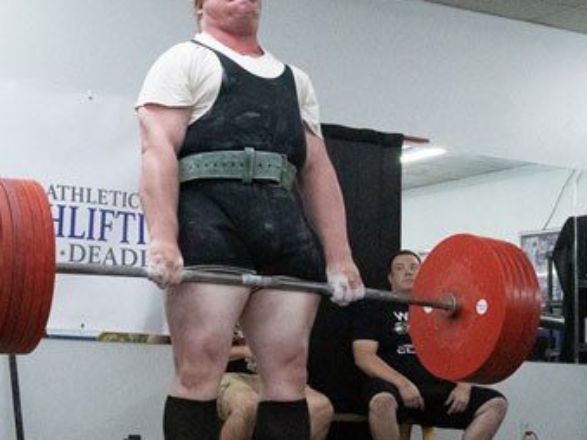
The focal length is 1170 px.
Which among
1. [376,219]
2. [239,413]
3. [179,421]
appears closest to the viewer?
[179,421]

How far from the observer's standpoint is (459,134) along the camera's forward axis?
598 centimetres

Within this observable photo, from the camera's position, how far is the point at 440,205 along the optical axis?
5746mm

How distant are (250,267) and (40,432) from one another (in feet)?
8.22

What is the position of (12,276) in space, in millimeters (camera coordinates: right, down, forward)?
(-559, 112, 2298)

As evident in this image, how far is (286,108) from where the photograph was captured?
103 inches

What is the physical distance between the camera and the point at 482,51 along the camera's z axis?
6.14 meters

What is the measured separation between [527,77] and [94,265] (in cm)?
424

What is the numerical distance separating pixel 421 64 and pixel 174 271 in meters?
3.78

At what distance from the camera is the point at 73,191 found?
4873 millimetres

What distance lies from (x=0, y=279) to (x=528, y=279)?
1279mm

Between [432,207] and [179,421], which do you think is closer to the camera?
[179,421]

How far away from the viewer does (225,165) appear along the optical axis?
2528 mm

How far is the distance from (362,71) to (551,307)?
5.39ft

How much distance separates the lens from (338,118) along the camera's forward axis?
18.4ft

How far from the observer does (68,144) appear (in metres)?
4.90

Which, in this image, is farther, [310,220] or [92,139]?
[92,139]

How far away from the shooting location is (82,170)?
4909 millimetres

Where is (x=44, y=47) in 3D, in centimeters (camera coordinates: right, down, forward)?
(-106, -73, 495)

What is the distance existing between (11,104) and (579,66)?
126 inches

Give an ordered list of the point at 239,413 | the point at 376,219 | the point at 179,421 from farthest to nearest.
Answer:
the point at 376,219 → the point at 239,413 → the point at 179,421

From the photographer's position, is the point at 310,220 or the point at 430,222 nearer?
the point at 310,220

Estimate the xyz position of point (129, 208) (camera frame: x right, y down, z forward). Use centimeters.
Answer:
(-71, -5, 499)
